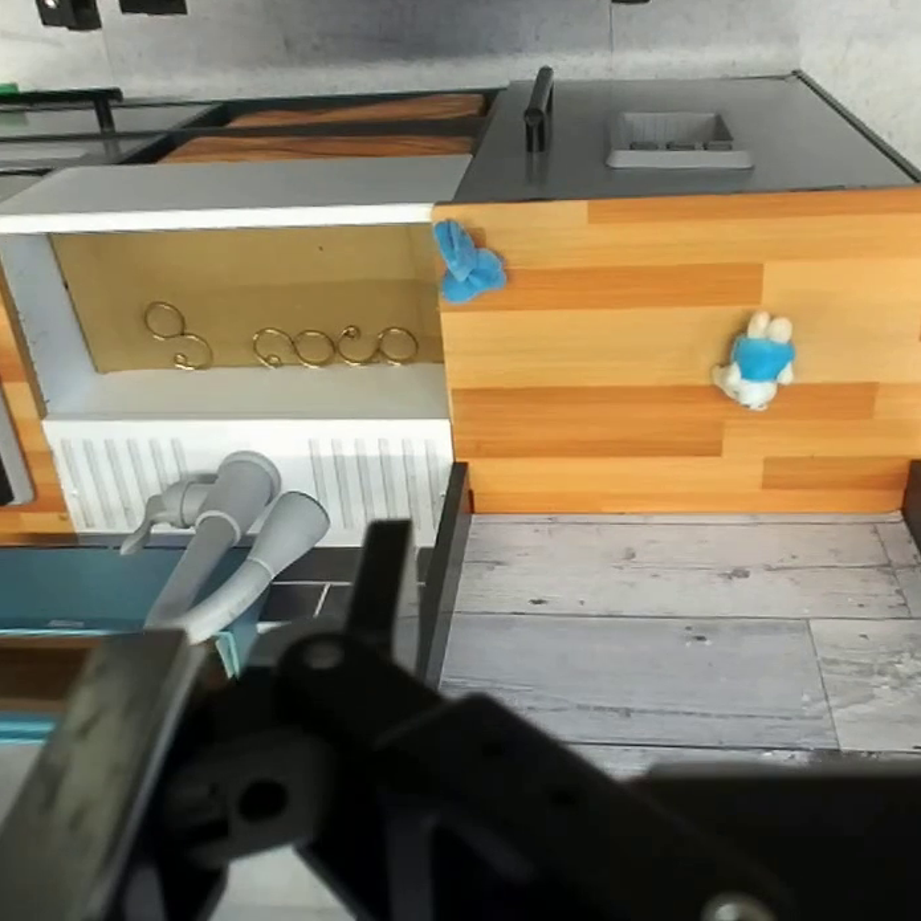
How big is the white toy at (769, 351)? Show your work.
Physical span: about 6.5 cm
Opposite edges: (734, 399), (790, 324)
Apparent span = sqrt((790 - 734)^2 + (399 - 324)^2) = 94 px
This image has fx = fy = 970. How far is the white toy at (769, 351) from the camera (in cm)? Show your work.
Distance from the camera = focal length * physical span / apparent span = 970 * 6.5 / 94 = 67.1 cm
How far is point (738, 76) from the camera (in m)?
1.146
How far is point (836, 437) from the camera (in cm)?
71.3
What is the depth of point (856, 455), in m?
0.719
